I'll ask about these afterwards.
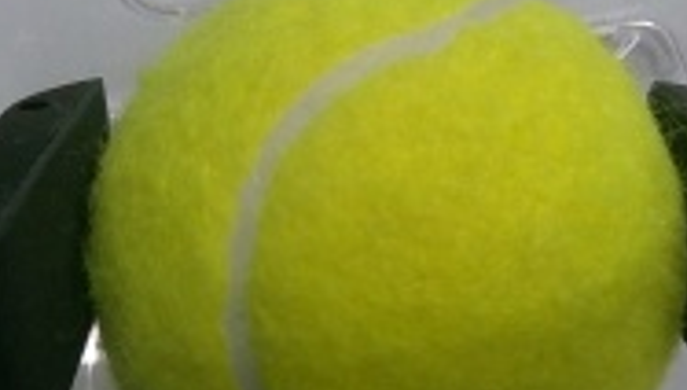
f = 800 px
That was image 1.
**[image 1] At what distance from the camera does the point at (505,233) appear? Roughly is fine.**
3 in

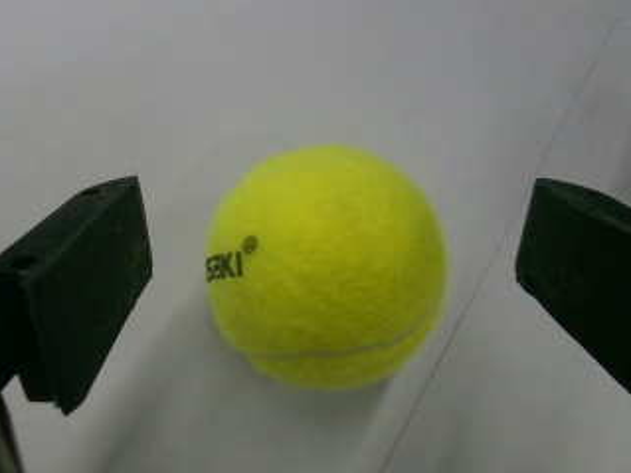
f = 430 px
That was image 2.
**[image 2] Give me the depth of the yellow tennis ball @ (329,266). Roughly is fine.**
4 in

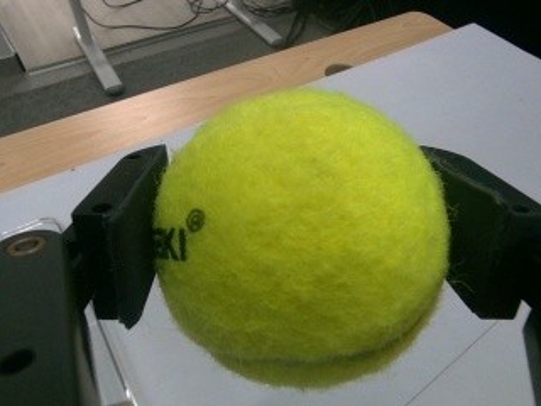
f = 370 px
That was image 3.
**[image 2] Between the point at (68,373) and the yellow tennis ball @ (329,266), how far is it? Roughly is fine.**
2 in

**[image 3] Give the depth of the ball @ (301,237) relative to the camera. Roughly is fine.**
3 in

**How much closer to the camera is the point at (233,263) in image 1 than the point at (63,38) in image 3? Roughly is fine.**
63 in

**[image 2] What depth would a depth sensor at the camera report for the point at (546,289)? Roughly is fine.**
3 in

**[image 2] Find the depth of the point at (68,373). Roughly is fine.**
3 in

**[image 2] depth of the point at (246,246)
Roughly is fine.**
4 in

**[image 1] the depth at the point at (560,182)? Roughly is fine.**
3 in

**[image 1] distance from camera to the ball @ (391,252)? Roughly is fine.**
3 in

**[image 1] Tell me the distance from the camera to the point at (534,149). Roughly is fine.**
3 in

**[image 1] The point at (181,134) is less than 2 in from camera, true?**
No

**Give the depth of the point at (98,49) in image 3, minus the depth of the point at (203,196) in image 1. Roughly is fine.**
59 in

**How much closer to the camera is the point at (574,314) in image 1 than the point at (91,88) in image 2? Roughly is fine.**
3 in

